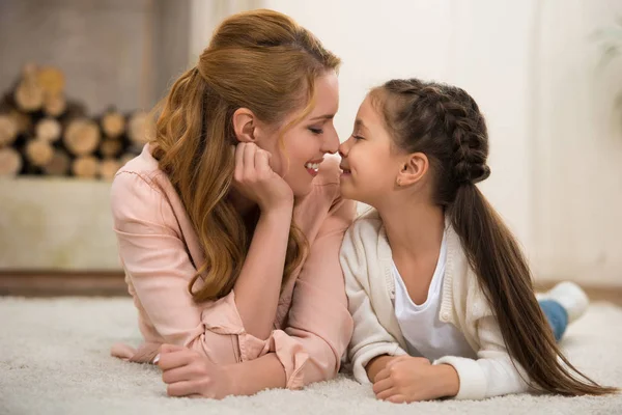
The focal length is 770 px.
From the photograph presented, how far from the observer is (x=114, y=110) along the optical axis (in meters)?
3.96

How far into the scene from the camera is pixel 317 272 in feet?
5.42

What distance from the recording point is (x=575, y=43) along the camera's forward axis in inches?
144

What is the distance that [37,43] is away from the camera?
4141 millimetres

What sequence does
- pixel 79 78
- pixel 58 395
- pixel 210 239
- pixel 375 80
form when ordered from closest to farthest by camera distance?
pixel 58 395 < pixel 210 239 < pixel 375 80 < pixel 79 78

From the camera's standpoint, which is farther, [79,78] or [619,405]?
[79,78]

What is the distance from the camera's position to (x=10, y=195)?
3.60m

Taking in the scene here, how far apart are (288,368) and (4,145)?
2.77m

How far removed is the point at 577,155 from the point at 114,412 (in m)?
3.02

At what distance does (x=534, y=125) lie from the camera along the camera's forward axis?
11.9ft

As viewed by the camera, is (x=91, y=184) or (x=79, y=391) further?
(x=91, y=184)

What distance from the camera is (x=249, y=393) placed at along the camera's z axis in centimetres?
138

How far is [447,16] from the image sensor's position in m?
3.44

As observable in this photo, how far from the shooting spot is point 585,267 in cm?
373

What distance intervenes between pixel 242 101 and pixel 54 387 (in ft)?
2.17

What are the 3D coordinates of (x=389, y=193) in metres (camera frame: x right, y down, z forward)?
(0.16, -0.03, 1.61)

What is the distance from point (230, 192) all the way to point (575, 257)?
8.31ft

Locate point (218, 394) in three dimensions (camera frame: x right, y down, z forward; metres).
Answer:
(-0.16, 0.32, 1.33)

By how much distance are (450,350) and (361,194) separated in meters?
0.38

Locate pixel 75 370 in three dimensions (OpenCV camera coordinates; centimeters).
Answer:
(-49, 34, 158)

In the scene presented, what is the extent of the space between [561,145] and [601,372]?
2.15 metres

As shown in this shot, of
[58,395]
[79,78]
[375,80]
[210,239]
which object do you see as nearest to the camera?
[58,395]
